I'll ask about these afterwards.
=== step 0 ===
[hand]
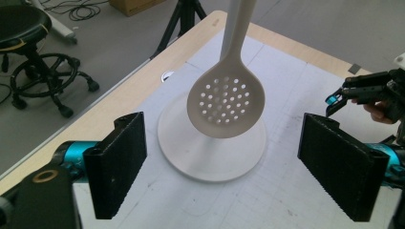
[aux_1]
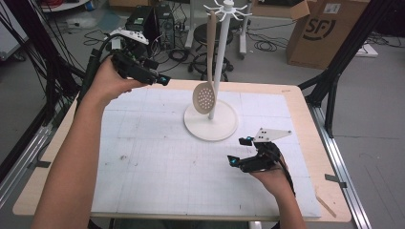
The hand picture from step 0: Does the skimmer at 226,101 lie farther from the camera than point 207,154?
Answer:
No
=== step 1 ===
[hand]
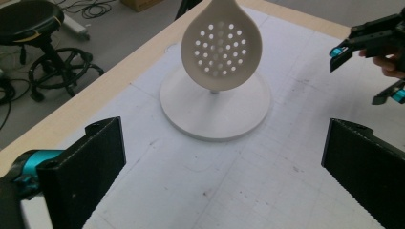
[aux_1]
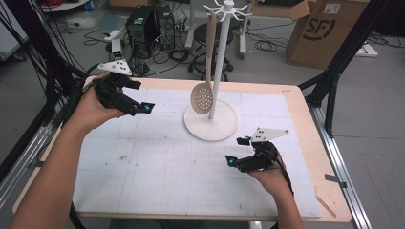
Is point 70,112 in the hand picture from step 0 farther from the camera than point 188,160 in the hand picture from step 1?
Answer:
Yes
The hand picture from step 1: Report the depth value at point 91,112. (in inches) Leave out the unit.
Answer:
15.0
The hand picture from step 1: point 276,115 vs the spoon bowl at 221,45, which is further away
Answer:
point 276,115
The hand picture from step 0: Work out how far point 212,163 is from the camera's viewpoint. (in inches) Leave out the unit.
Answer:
14.1
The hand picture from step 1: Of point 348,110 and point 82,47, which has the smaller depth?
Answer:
point 348,110
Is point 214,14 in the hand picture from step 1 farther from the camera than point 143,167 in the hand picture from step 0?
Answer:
No
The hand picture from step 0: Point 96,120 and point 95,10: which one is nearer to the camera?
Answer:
point 96,120
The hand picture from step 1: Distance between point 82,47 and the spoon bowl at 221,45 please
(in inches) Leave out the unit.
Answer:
58.1
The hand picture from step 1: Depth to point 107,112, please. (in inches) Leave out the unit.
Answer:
14.8
